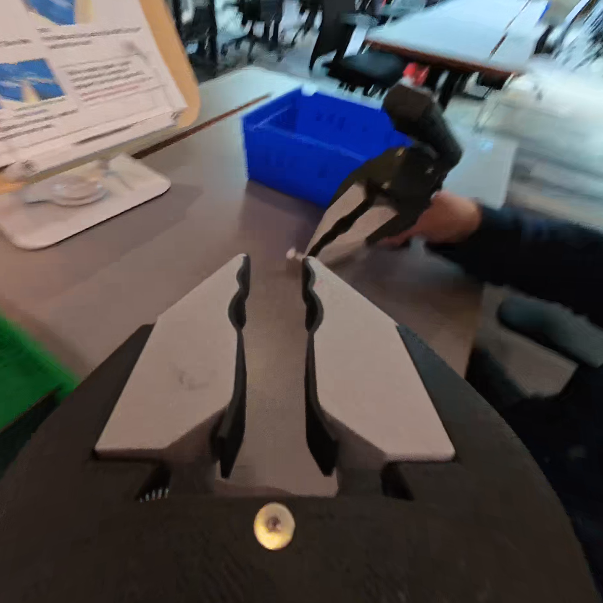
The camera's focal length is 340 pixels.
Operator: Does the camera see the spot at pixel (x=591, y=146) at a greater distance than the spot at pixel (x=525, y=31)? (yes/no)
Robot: yes
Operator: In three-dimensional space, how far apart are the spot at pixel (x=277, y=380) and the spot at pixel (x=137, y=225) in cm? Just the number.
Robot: 29.9
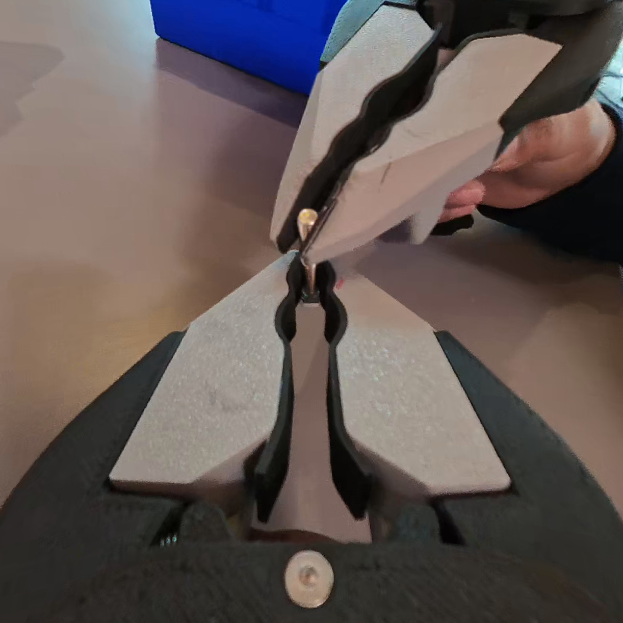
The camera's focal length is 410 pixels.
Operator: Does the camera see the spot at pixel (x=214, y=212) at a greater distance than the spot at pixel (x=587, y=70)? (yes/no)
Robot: yes
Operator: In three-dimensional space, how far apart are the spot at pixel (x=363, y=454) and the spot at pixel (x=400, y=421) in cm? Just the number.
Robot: 1.0
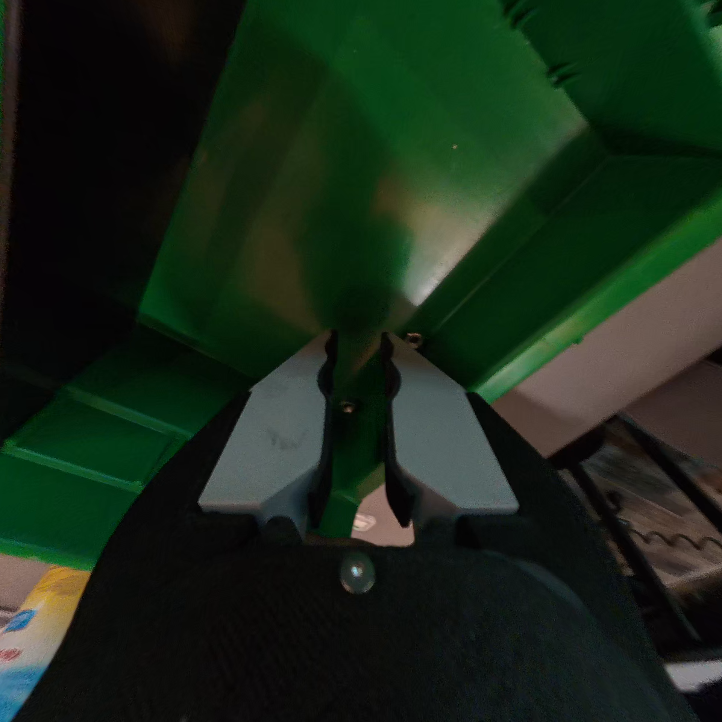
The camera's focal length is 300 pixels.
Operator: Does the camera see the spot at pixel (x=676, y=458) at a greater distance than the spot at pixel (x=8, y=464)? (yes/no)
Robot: yes
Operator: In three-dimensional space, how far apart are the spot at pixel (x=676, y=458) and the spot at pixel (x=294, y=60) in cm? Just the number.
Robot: 210.7
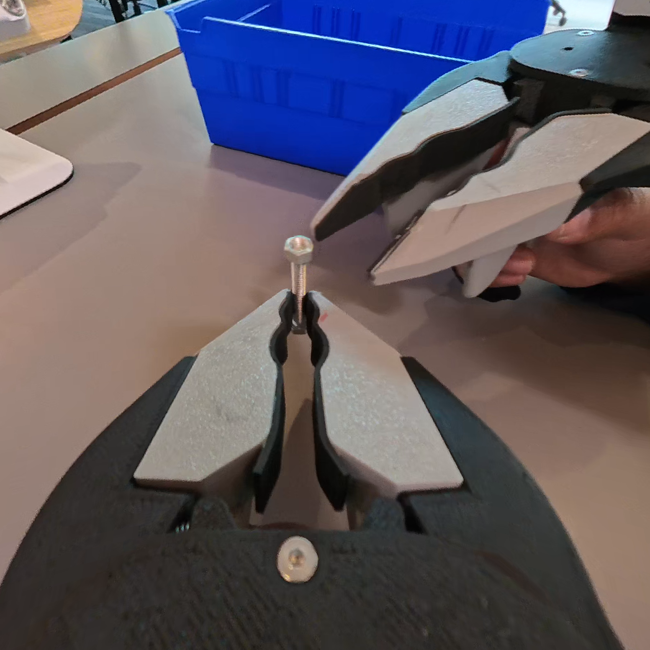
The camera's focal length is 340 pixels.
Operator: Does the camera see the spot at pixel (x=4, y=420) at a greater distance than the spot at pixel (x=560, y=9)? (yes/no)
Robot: no
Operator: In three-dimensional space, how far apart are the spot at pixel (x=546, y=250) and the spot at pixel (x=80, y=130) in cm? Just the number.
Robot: 43.4
